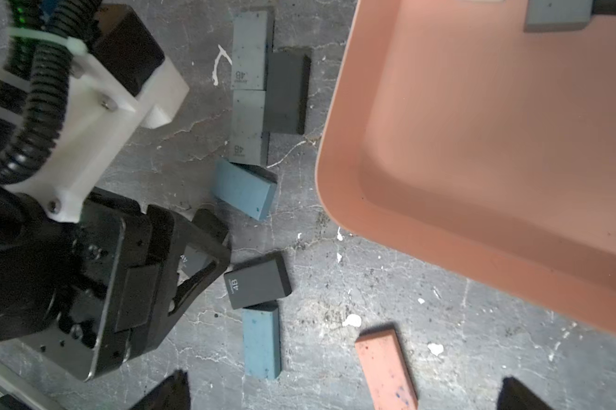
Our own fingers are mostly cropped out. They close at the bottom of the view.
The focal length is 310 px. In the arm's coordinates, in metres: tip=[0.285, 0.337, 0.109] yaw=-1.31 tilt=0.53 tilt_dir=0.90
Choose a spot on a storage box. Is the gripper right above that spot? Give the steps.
Storage box: pixel (472, 175)
Spot straight below the gripper: (404, 295)
Gap right in the image ≈ 0.037 m
Gap up in the image ≈ 0.067 m
Image right, in the arm's axes = (cos(yaw), sin(yaw)) = (cos(-1.31), sin(-1.31)) = (0.258, -0.966)
Image up, in the arm's axes = (-sin(yaw), cos(yaw)) = (0.966, 0.258)
Move = gap right · image right + gap up · image up = 0.037 · (0.258, -0.966) + 0.067 · (0.966, 0.258) = (0.074, -0.018) m
Target = tip + move = (0.285, 0.337) + (0.074, -0.018) = (0.359, 0.319) m
Length of the move = √(0.074² + (-0.018)²) = 0.076 m
Lined up (within 0.02 m)? 0.076 ≥ 0.02, so no
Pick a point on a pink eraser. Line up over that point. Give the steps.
Pink eraser: pixel (386, 371)
Spot straight below the gripper: (404, 295)
Gap right in the image ≈ -0.009 m
Gap up in the image ≈ -0.041 m
Image right, in the arm's axes = (cos(yaw), sin(yaw)) = (cos(-1.31), sin(-1.31)) = (0.258, -0.966)
Image up, in the arm's axes = (-sin(yaw), cos(yaw)) = (0.966, 0.258)
Move = gap right · image right + gap up · image up = -0.009 · (0.258, -0.966) + (-0.041) · (0.966, 0.258) = (-0.042, -0.002) m
Target = tip + move = (0.285, 0.337) + (-0.042, -0.002) = (0.243, 0.335) m
Length of the move = √((-0.042)² + (-0.002)²) = 0.042 m
Lined up before the move (within 0.02 m)? 0.042 ≥ 0.02, so no
